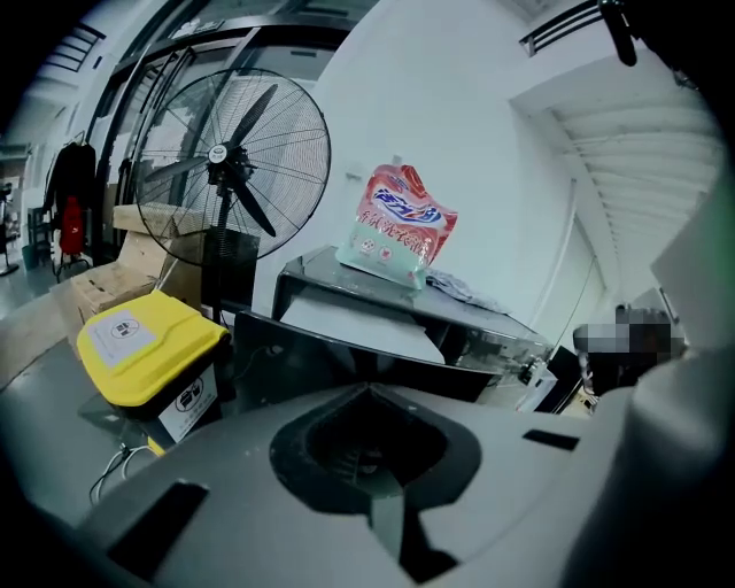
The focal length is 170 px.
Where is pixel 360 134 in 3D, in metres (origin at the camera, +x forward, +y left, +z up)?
(0.709, 0.034, 0.838)

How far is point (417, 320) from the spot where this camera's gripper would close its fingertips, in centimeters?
10.8

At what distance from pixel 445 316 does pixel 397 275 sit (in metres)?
0.118

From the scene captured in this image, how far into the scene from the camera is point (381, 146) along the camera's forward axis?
74.4cm

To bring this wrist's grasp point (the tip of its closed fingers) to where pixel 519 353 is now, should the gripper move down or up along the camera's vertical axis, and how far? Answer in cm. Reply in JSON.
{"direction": "down", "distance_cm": 5.1}

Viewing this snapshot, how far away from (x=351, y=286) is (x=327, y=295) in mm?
30

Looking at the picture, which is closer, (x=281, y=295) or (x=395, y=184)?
(x=281, y=295)

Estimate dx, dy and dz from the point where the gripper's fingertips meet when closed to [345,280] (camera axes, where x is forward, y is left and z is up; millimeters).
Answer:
(104, 35, 72)

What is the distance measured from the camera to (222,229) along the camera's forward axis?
22.43 inches

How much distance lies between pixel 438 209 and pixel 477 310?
0.228m

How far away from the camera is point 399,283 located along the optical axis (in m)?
0.305

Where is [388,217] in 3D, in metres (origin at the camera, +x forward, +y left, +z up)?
(0.292, -0.039, 0.140)

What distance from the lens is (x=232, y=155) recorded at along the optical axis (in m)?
0.404

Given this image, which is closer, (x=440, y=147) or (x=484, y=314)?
(x=484, y=314)

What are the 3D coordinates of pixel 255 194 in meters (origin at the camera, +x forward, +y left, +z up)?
(0.537, 0.421, 0.385)

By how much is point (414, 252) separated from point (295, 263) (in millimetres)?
194

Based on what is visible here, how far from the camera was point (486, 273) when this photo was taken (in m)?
1.065

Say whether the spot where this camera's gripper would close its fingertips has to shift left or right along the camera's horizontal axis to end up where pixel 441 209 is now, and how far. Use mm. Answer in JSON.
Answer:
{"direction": "right", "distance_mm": 155}

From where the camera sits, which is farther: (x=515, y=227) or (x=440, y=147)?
(x=515, y=227)

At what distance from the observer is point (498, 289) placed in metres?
1.123

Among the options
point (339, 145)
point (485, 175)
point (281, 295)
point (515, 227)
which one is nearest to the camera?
point (281, 295)

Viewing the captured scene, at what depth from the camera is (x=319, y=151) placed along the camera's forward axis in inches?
21.15

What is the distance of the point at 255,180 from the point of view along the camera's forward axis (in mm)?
543

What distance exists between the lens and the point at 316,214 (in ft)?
2.705

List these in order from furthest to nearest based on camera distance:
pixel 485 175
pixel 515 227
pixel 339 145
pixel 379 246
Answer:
pixel 515 227, pixel 485 175, pixel 339 145, pixel 379 246

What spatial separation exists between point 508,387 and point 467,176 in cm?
111.8

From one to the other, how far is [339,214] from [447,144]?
76.3cm
